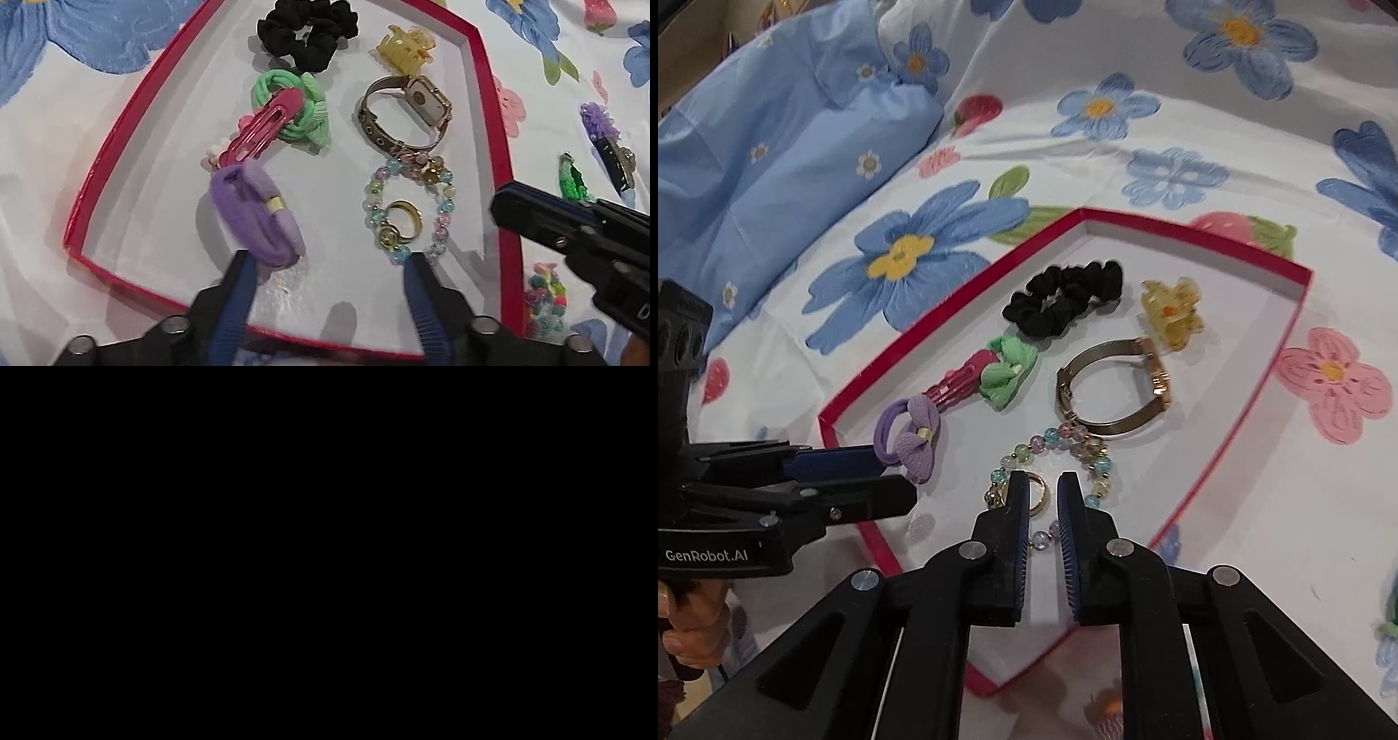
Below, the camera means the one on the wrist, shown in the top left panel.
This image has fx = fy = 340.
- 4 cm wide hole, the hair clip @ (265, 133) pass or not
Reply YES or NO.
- YES.
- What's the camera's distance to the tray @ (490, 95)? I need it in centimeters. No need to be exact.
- The tray @ (490, 95) sits about 24 cm away.
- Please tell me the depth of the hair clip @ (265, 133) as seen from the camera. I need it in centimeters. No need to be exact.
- Maybe 17 cm.
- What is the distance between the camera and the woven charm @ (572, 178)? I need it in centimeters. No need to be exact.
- The camera is 29 cm from the woven charm @ (572, 178).
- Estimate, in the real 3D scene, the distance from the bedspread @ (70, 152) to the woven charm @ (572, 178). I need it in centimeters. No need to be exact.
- It comes to 40 cm.
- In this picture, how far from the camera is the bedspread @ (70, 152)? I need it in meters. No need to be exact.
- Estimated at 0.12 m.
